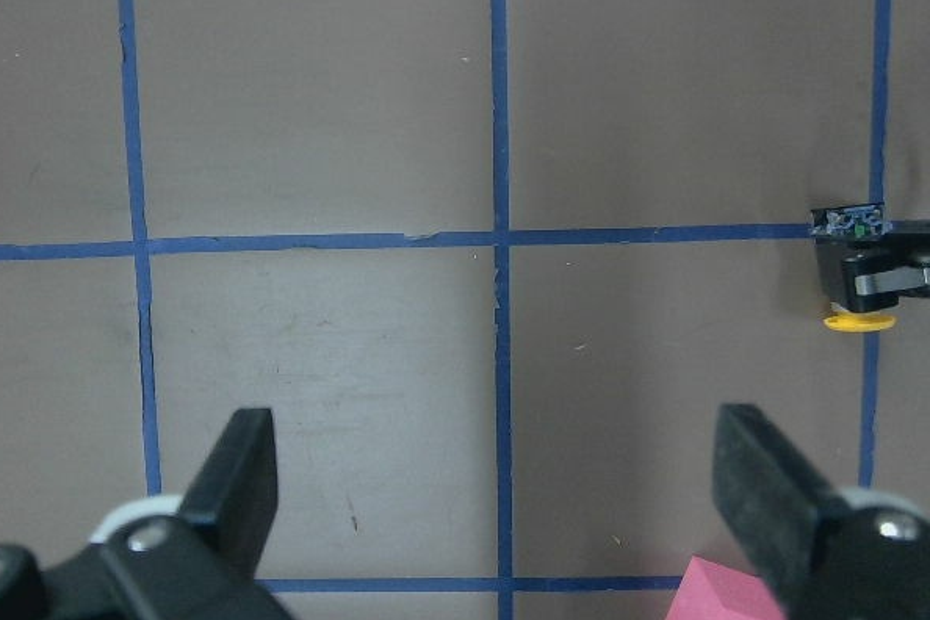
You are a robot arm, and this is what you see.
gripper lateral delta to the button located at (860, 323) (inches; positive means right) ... 10
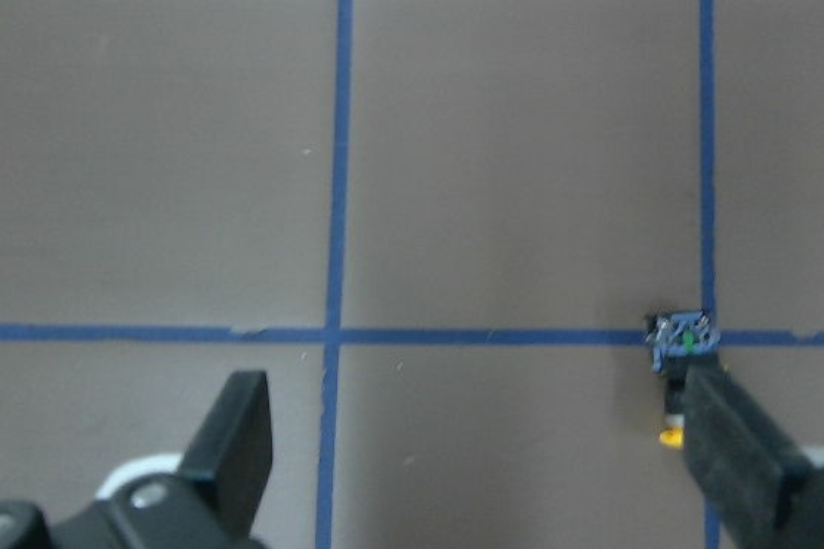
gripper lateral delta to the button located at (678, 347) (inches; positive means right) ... 5
